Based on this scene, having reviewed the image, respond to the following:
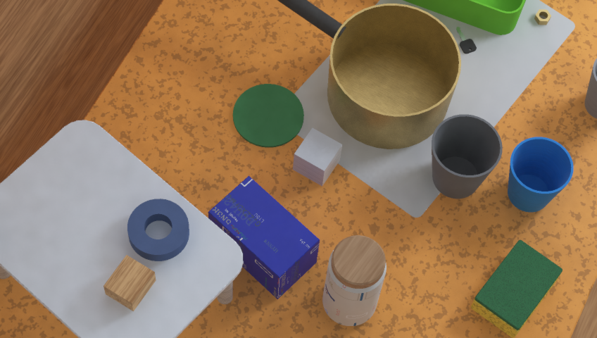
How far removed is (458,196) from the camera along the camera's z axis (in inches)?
67.22

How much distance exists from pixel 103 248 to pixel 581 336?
1.109 m

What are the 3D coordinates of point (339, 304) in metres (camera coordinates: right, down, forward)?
(0.049, 0.162, 1.574)

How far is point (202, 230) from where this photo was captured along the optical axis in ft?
5.022

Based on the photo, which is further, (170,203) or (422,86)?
(422,86)

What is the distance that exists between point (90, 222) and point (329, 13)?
0.504m

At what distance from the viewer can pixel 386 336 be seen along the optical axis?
1631 millimetres

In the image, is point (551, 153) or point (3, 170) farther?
point (3, 170)

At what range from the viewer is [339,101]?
1.706 meters

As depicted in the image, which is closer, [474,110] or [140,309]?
[140,309]

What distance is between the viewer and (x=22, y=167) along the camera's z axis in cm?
155.7

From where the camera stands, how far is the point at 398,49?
1.812 m

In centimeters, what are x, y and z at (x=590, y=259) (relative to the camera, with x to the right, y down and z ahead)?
(37.4, 11.6, 168.9)

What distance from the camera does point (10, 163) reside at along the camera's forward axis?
1885 mm

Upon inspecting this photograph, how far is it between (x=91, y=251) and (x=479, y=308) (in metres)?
0.485

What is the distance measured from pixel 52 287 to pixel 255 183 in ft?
0.955

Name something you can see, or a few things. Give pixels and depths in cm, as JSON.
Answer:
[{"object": "box", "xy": [266, 236], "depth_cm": 160.2}, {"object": "sponge", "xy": [516, 288], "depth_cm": 162.8}]

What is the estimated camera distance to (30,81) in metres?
1.823
